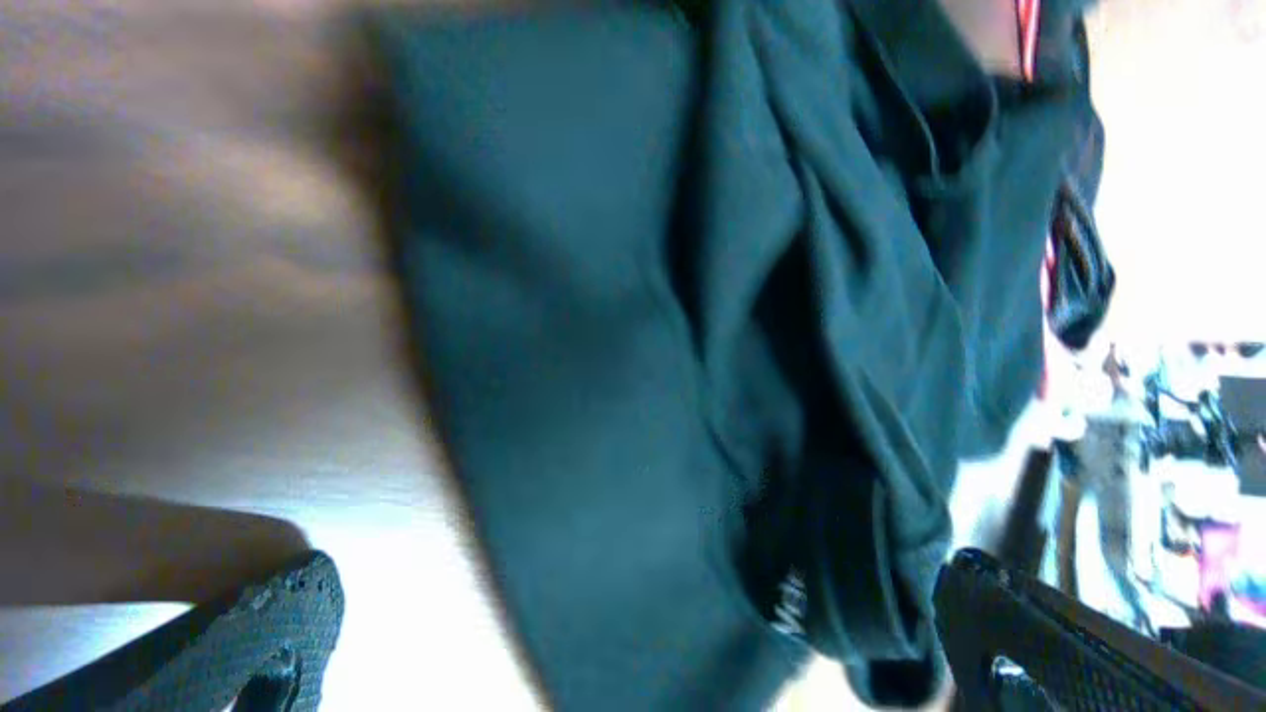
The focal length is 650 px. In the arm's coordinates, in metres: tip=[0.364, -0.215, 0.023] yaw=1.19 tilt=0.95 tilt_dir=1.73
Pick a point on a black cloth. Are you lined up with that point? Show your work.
Black cloth: pixel (723, 216)
Where the gripper would land if lowered straight down: (488, 536)
Gap right in the image ~ 0.050 m
Gap up in the image ~ 0.063 m
Image right, in the arm's axes = (cos(yaw), sin(yaw)) = (cos(1.19), sin(1.19)) = (0.372, 0.928)
Image up, in the arm's axes = (-sin(yaw), cos(yaw)) = (-0.928, 0.372)
Move = gap right * image right + gap up * image up = 0.050 * (0.372, 0.928) + 0.063 * (-0.928, 0.372) = (-0.040, 0.070) m
Target = tip + move = (0.364, -0.215) + (-0.040, 0.070) = (0.324, -0.145) m
Distance to move = sqrt((-0.040)**2 + 0.070**2) = 0.081 m
Lined up (within 0.02 m)? 0.081 >= 0.02, so no
